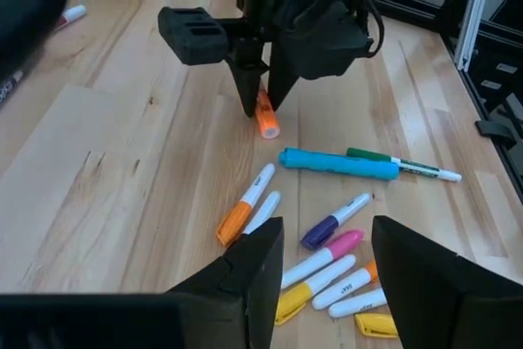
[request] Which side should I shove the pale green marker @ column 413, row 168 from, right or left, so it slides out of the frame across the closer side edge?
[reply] Left
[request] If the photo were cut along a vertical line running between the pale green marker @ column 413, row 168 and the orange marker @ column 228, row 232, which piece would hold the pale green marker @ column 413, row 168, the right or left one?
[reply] Right
